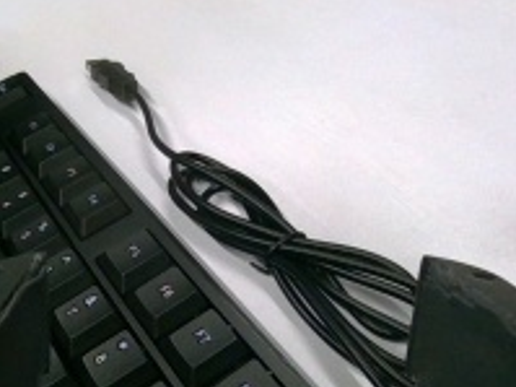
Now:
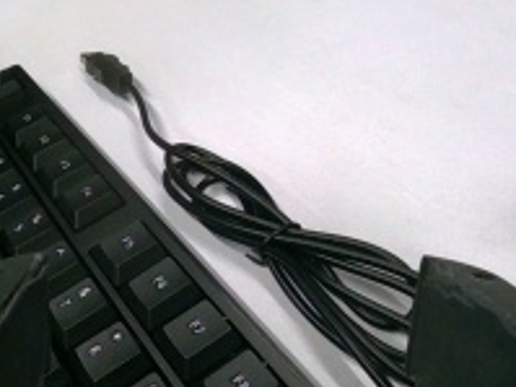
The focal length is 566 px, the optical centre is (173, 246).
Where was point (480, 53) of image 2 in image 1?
[484, 63]
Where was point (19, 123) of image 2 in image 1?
[25, 130]
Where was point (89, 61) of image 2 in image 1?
[95, 68]
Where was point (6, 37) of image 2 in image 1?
[12, 44]
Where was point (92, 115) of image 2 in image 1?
[97, 122]
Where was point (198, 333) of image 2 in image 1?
[204, 343]
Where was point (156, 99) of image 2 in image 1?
[161, 107]
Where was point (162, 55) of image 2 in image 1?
[167, 63]
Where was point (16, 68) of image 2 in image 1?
[22, 76]
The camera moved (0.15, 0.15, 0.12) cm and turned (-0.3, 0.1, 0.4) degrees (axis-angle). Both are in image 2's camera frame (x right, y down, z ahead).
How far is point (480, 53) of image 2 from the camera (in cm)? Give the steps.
Same point in image 1: (484, 63)
Lens distortion: small
Without the rotation = (484, 63) rotated by (0.3, -0.1, -0.4) degrees = (482, 58)
Shift in y = 58 - 53 = 5 px, too small to triangulate
Depth ≈ 23.8 cm
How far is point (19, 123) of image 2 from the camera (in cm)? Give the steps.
Same point in image 1: (25, 130)
Lens distortion: small
Without the rotation = (25, 130) rotated by (0.3, -0.1, -0.4) degrees = (23, 128)
Shift in y = 128 - 123 = 5 px, too small to triangulate
Depth ≈ 22.4 cm
